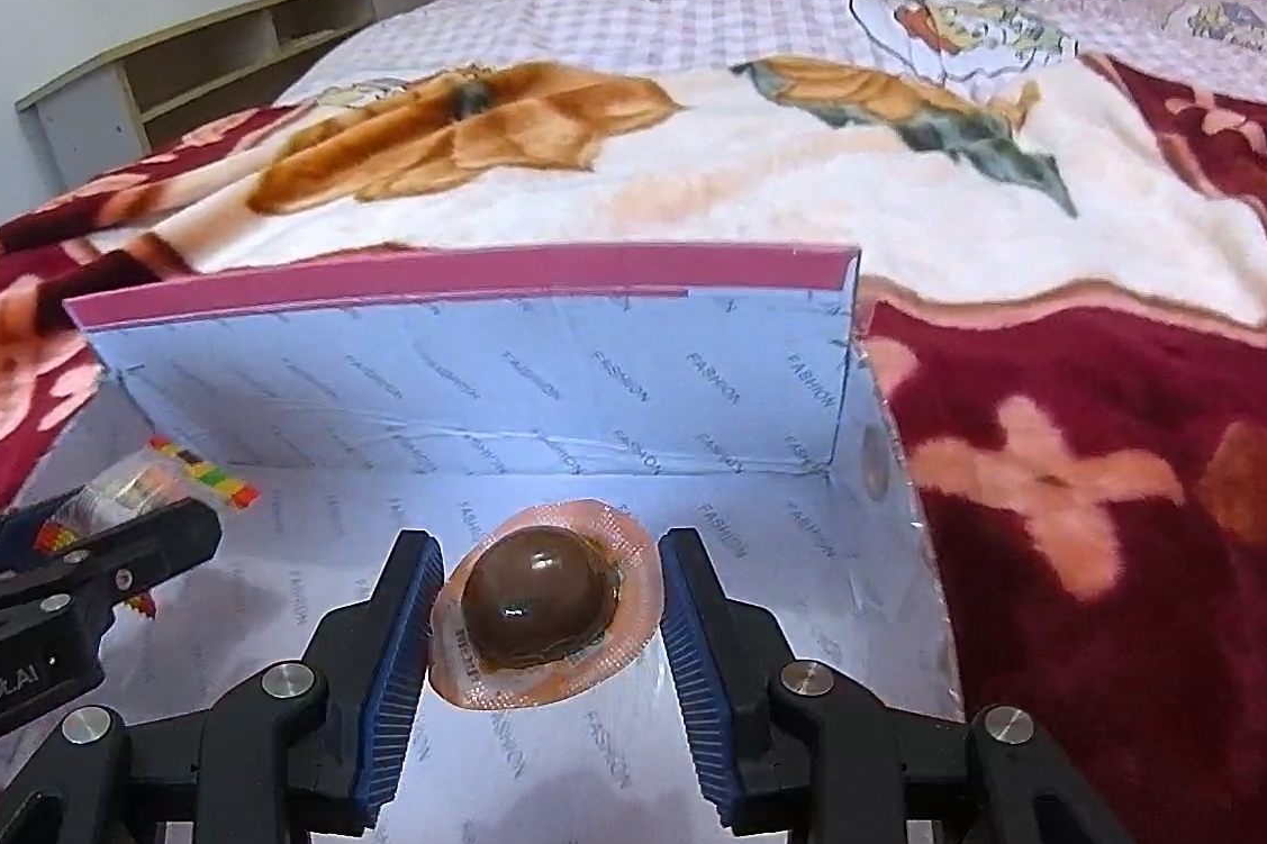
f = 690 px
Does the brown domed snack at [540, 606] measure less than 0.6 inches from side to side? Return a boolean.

False

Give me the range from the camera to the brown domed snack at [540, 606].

~4.2 inches.

